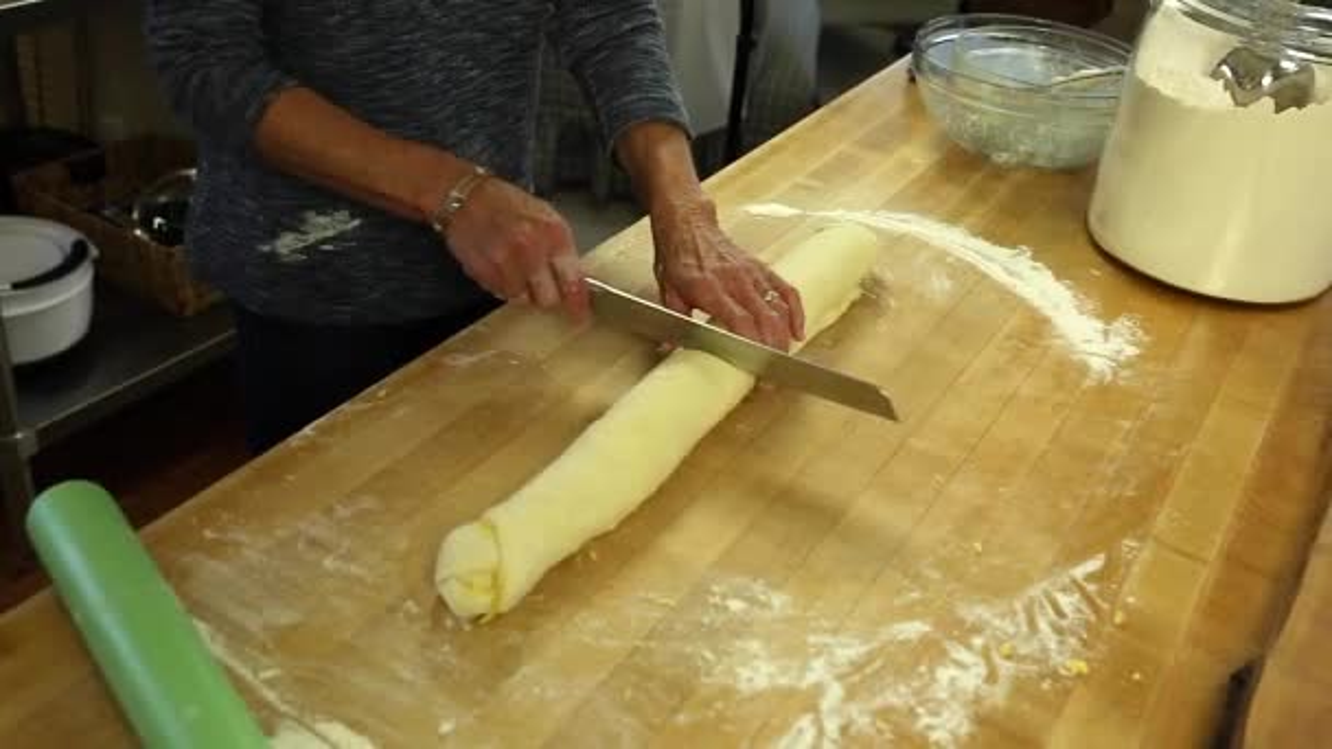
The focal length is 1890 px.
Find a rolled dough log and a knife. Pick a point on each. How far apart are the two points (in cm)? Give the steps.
Rolled dough log: pixel (632, 445), depth ≈ 143.8 cm
Knife: pixel (735, 351), depth ≈ 151.3 cm
Difference across the image ≈ 10.9 cm
Depth difference = 151.3 − 143.8 = 7.5 cm
Total distance = √(difference across the image² + depth difference²) = √(10.9² + 7.5²) = 13.2 cm
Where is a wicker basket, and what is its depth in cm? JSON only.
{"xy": [110, 196], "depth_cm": 242.4}
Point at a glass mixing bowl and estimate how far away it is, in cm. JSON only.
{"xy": [1019, 86], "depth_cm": 188.5}
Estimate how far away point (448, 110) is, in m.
1.585
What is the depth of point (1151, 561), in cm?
144.1
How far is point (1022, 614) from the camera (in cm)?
138.8
